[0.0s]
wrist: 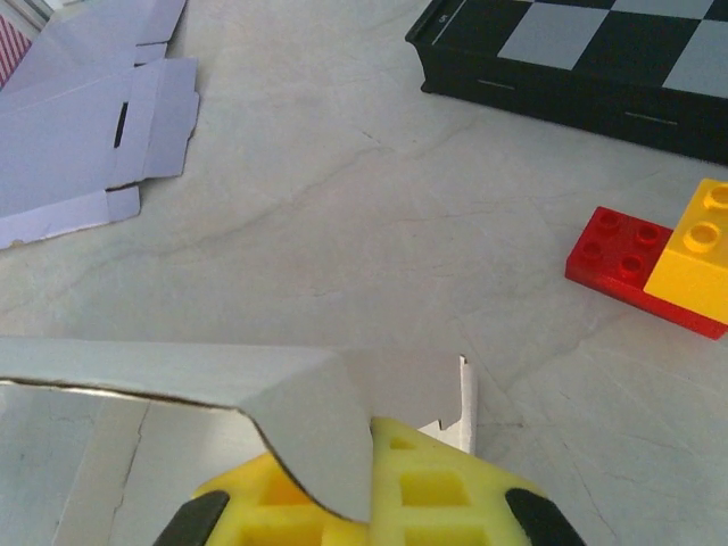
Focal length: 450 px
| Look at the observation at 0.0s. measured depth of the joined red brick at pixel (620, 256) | 19.0 centimeters. |
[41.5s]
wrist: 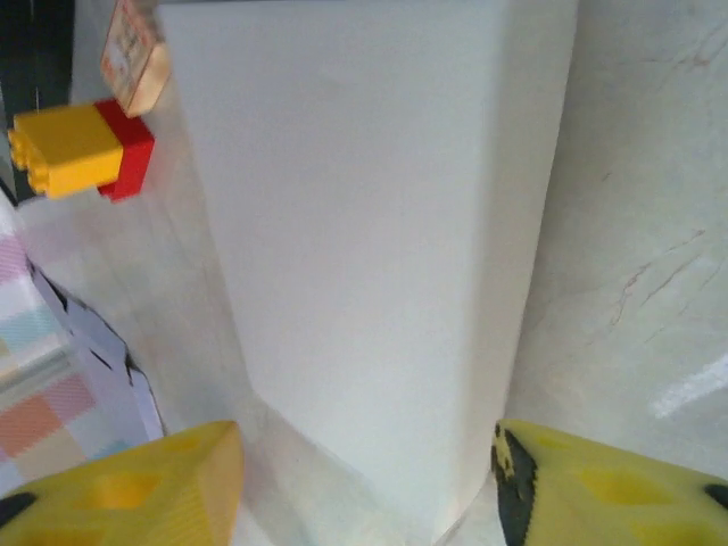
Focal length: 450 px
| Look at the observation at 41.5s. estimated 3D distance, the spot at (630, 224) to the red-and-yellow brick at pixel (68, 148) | 25.4 centimeters. |
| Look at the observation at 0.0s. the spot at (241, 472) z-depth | 6.9 centimeters. |
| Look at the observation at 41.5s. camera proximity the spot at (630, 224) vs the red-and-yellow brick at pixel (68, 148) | The spot at (630, 224). |
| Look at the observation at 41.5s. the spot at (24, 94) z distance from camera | 27.4 centimeters. |
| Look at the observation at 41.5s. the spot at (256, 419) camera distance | 36.0 centimeters. |
